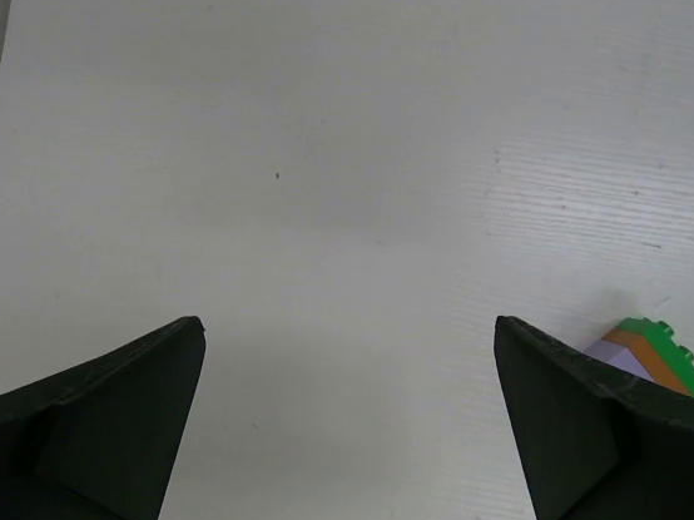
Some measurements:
The spot at 436,97 has a depth from the camera of 277mm.
The spot at 348,133 lies at roughly 282mm from the camera.
When the spot at 246,79 and the spot at 580,493 are compared by distance to the camera, the closer is the spot at 580,493.
Looking through the camera, the spot at 383,365 is about 277mm away.
The segment joining the spot at 436,97 and the spot at 580,493 has a length of 233mm.
The range from the camera to the spot at 128,29 is 298mm.
